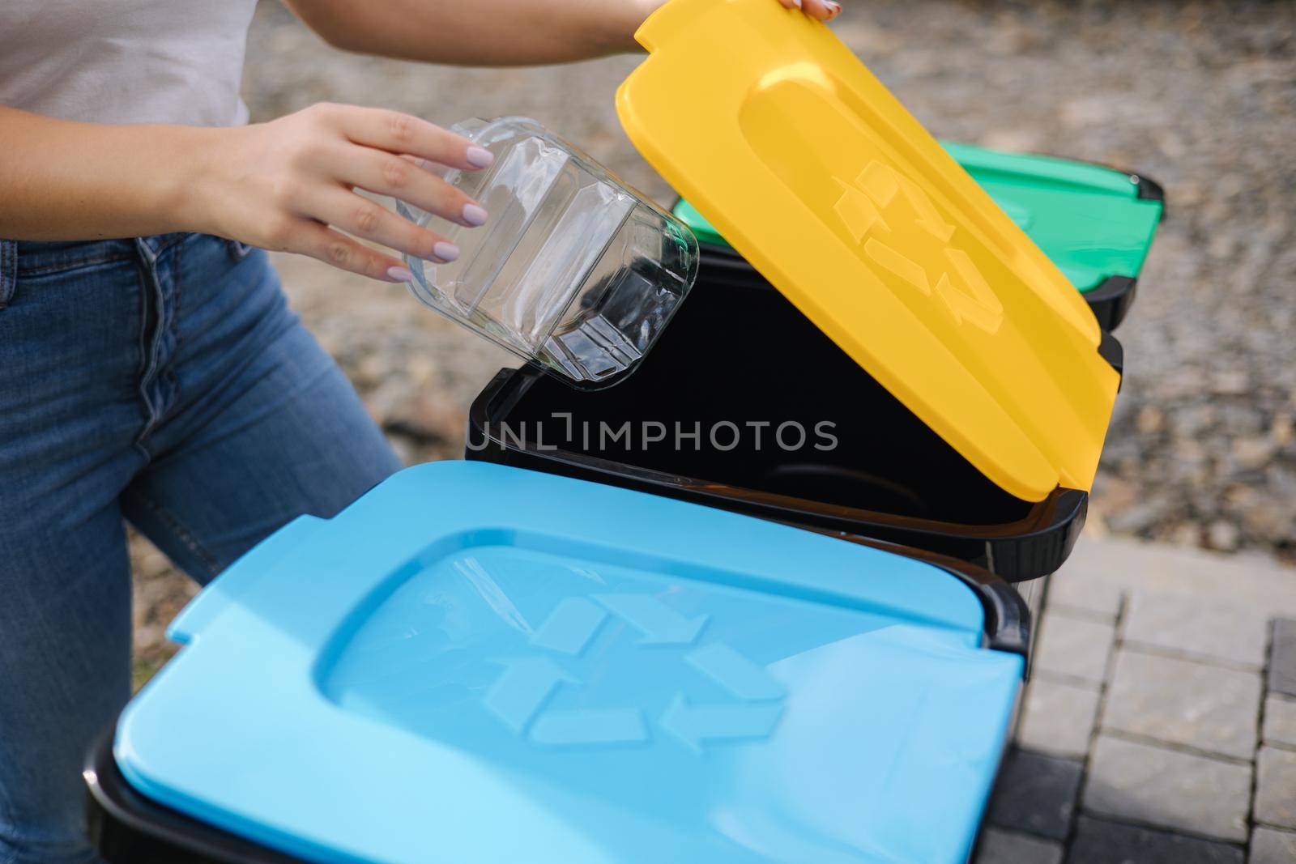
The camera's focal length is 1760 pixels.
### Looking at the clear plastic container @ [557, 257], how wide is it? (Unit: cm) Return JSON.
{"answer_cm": 11.3}

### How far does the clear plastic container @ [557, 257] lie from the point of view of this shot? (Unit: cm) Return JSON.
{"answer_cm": 97.2}

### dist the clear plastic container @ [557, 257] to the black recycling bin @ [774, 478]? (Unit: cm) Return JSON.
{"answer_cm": 20.9}

